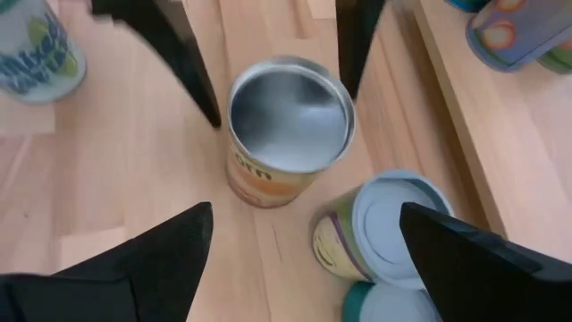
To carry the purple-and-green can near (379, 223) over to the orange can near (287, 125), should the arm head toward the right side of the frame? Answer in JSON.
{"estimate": "no"}
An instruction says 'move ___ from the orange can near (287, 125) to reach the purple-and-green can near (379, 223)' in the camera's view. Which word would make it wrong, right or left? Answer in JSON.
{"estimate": "left"}
